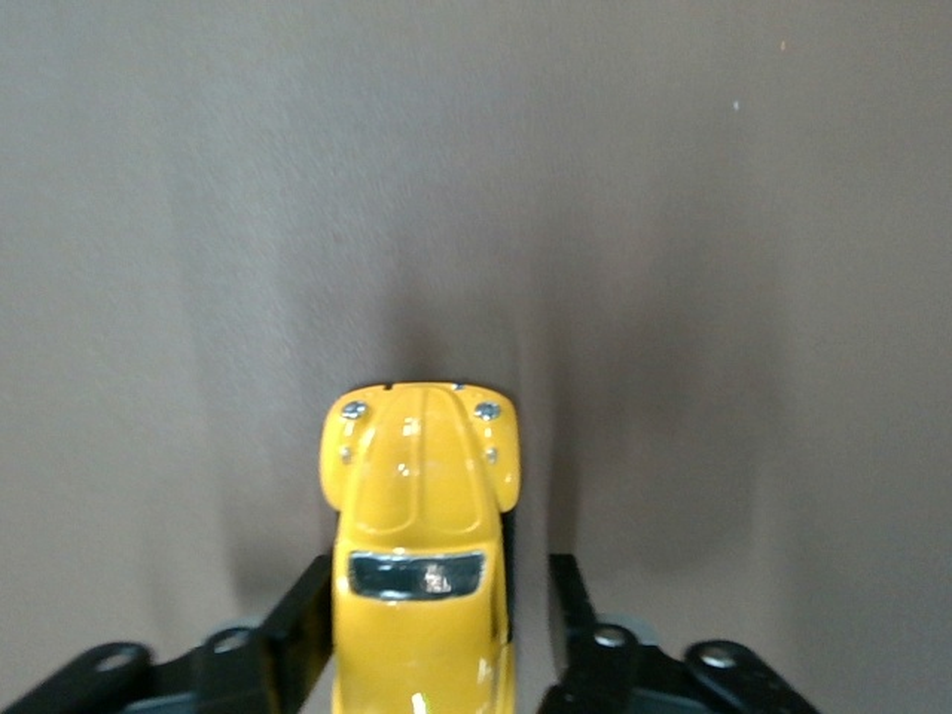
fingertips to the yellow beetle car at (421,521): 5 centimeters
